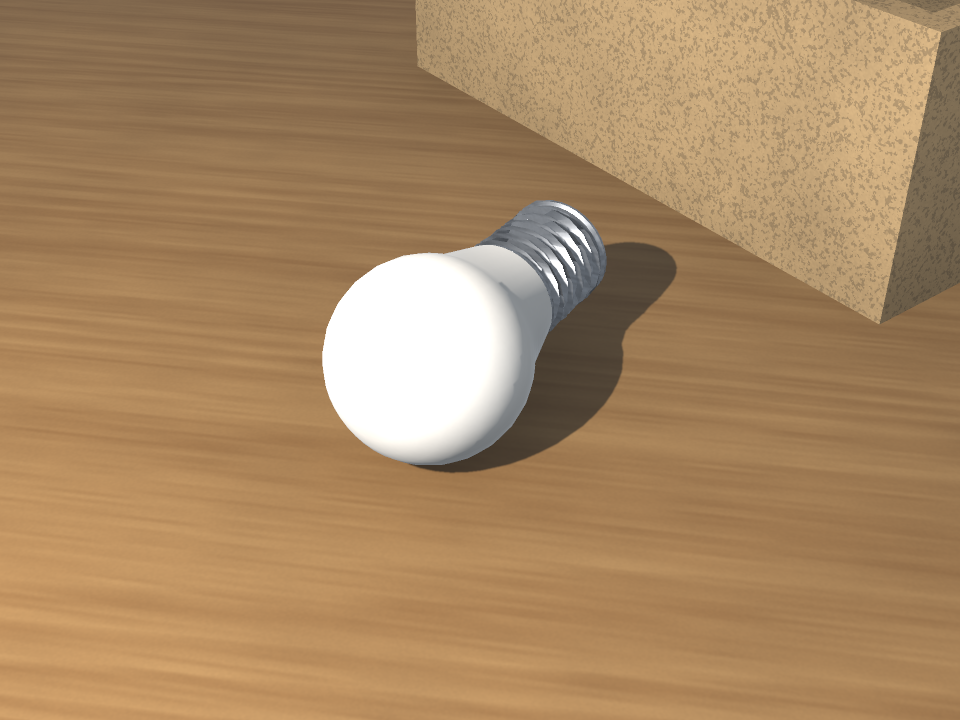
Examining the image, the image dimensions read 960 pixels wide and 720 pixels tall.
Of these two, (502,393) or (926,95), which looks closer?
(502,393)

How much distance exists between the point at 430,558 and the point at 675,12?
166mm

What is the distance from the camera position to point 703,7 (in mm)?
330

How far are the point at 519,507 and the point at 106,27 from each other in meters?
0.301

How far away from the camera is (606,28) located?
364 millimetres

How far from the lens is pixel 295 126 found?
412mm

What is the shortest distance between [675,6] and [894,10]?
6.7cm

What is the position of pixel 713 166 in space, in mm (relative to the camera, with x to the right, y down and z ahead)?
(62, -52, 348)

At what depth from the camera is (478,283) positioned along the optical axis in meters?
0.259

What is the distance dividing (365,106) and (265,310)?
12.1 cm

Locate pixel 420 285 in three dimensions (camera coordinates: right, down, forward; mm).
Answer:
(-12, -15, 255)

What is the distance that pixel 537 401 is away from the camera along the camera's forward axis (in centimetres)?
29.6

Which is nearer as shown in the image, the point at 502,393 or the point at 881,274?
the point at 502,393

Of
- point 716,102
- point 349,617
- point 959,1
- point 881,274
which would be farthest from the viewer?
point 959,1

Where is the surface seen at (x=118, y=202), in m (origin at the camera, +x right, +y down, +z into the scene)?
(-0.103, -0.045, 0.372)

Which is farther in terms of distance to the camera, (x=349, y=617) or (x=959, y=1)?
(x=959, y=1)

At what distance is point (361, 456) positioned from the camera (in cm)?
28.0

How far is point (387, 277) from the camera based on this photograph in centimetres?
25.9

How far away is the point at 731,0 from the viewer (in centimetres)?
32.2

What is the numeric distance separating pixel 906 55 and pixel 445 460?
13.5cm

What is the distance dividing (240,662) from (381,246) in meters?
0.146

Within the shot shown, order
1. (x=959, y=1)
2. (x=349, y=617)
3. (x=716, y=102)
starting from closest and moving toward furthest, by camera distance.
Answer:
(x=349, y=617), (x=716, y=102), (x=959, y=1)

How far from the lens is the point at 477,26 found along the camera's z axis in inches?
16.28
